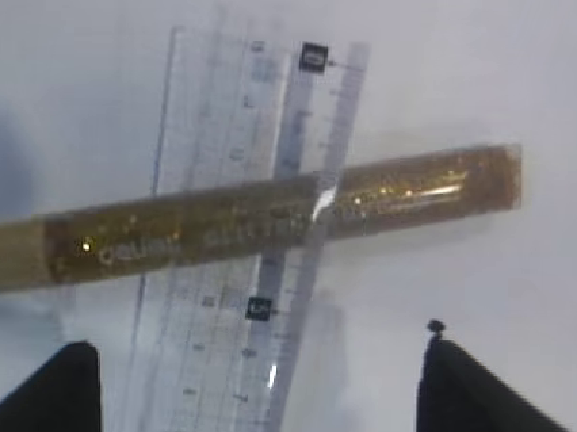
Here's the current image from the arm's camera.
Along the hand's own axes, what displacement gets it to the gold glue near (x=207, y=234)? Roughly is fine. left 11 mm, then up 21 mm, then forward 22 mm
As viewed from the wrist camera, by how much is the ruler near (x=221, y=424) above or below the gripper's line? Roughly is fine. down 25 mm
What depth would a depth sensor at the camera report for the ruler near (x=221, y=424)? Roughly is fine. 149 mm
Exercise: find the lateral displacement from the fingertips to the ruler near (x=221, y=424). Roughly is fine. left 8 mm
